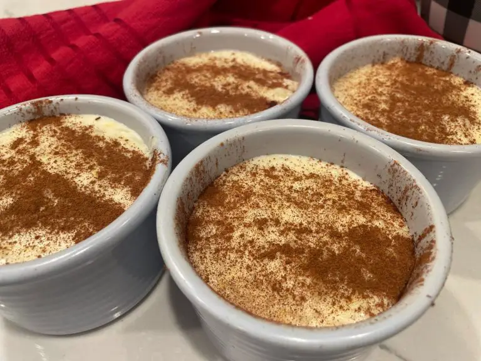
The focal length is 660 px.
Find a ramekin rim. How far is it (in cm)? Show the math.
Position in the image: (292, 332)
Endpoints: (159, 229), (439, 289)
Size in the image = √((439 - 159)² + (289 - 229)²) = 286 px
Actual size ≈ 9.3 cm
Distance from the camera = focal length × actual size / size in the image = 660 × 9.3 / 286 = 21.5 cm
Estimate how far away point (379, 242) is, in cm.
24.7
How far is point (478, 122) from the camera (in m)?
0.30
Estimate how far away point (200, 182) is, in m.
0.26
